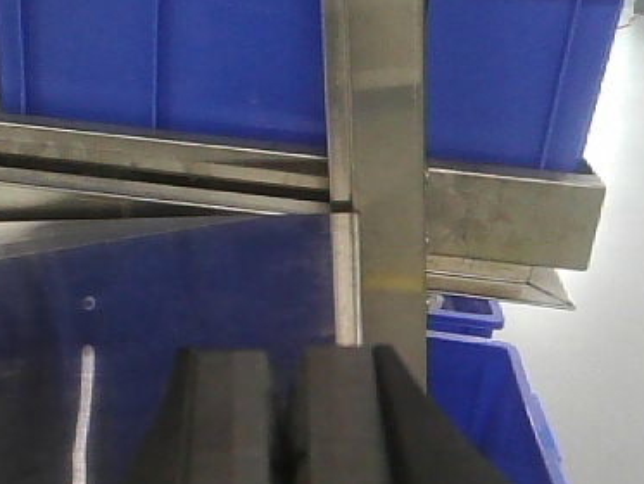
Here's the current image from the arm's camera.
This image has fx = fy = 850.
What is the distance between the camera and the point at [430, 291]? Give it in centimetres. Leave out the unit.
67.8
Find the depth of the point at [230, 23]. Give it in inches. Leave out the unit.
23.2
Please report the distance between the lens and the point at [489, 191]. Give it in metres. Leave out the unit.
0.614
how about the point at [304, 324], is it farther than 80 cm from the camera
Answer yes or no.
No
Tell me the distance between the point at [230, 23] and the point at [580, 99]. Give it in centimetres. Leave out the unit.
25.2
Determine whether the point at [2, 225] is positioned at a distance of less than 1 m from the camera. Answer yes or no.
Yes
